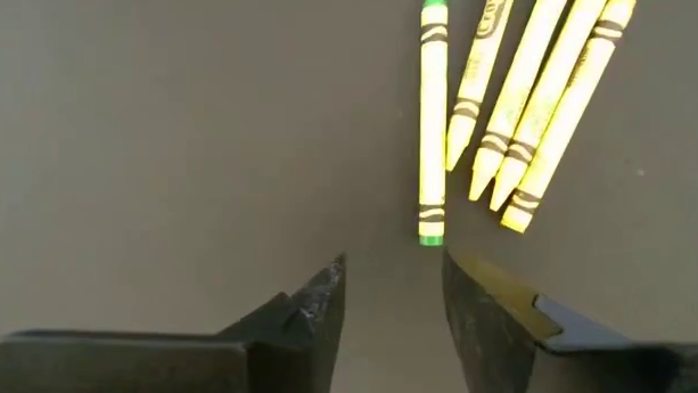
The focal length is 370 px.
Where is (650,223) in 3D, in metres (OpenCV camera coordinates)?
(0.105, 0.010, 0.126)

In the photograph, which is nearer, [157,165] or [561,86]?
[561,86]

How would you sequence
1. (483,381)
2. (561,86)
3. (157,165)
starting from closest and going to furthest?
(483,381) < (561,86) < (157,165)

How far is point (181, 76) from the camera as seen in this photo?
0.458 ft

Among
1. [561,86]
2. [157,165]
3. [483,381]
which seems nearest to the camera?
[483,381]

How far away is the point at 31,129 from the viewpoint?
0.481 feet

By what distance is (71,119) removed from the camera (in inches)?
5.70

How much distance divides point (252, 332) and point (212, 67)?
0.110m

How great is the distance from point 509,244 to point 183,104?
0.131 metres

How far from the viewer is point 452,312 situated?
91 millimetres

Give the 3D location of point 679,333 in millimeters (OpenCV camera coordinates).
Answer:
(117, 48, 127)

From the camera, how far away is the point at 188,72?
0.139 m

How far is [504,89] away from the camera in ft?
0.405

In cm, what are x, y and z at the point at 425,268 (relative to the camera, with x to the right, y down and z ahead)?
(2.8, 2.6, 13.5)

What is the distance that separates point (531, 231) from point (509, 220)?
0.011 metres

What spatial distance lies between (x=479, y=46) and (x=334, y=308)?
9.7 cm

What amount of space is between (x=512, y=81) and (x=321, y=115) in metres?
0.067

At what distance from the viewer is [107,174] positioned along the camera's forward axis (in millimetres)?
145

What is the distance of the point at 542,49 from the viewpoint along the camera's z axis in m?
0.121

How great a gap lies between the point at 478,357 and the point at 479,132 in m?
0.080

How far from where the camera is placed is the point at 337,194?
0.136 metres

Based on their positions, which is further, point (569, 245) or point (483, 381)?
point (569, 245)
